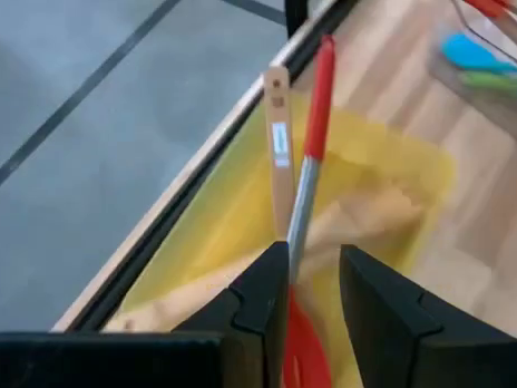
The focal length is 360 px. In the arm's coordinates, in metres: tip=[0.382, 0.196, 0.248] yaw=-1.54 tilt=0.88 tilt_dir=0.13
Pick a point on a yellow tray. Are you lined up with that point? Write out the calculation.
Yellow tray: pixel (222, 229)
Where the gripper would land if lowered straight down: (324, 353)
Error right in the picture ≈ -0.092 m
Error up in the picture ≈ 0.119 m
Picture right, in the arm's axes = (cos(yaw), sin(yaw)) = (cos(-1.54), sin(-1.54)) = (0.031, -1.000)
Picture up, in the arm's axes = (-sin(yaw), cos(yaw)) = (1.000, 0.031)
Move = error right * picture right + error up * picture up = -0.092 * (0.031, -1.000) + 0.119 * (1.000, 0.031) = (0.116, 0.096) m
Goal = tip + move = (0.382, 0.196) + (0.116, 0.096) = (0.498, 0.292) m
Distance to move = sqrt(0.116^2 + 0.096^2) = 0.151 m
Lined up (within 0.02 m)? 0.151 >= 0.02, so no
